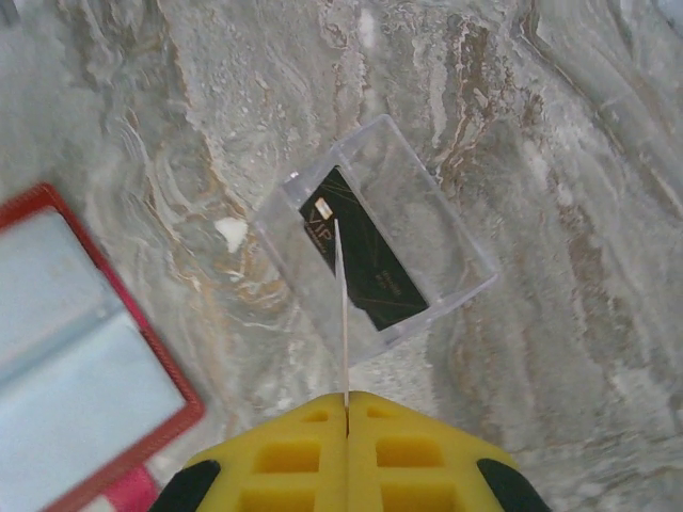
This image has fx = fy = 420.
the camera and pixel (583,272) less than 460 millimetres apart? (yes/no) Yes.
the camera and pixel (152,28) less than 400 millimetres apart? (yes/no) Yes.
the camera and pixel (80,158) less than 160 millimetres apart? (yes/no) No.
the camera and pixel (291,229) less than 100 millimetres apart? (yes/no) No.
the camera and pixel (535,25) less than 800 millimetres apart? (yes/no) Yes.
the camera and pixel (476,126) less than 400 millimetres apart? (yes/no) Yes.
